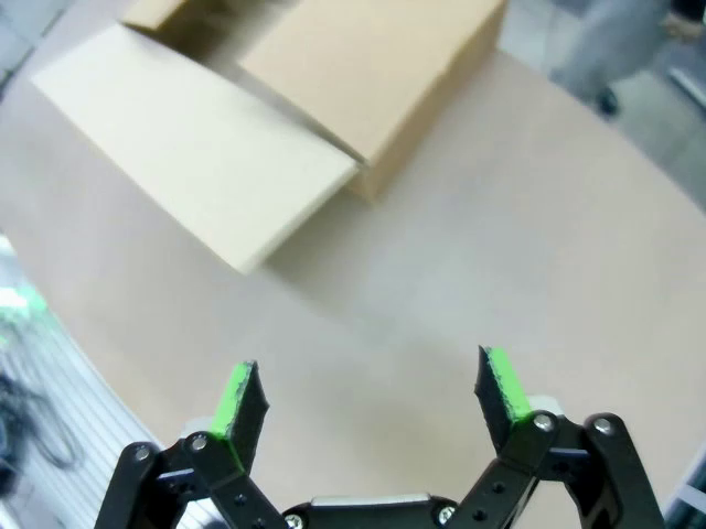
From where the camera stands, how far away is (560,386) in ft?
1.14

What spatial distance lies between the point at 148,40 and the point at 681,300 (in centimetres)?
63.6

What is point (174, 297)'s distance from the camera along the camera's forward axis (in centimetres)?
41.3

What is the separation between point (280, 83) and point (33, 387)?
73.5 cm

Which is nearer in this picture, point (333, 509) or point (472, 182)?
point (333, 509)

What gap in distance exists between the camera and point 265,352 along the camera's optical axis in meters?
0.39

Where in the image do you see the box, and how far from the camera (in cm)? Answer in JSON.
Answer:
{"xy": [332, 89], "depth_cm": 29.0}

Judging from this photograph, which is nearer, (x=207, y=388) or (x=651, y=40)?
(x=207, y=388)

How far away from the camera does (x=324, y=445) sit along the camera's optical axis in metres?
0.38

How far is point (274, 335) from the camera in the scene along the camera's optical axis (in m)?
0.39

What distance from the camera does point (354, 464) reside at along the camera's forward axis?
0.37 meters

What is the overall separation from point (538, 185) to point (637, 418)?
271 mm

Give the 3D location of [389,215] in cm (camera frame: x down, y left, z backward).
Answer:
(-5.7, -3.6, -39.0)

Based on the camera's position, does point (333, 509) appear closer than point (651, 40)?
Yes

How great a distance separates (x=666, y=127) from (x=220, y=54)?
150.8 centimetres

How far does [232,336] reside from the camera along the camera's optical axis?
39.9cm

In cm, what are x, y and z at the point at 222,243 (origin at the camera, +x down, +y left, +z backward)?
(-1.9, 8.1, -23.9)

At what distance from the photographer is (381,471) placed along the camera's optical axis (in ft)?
1.19
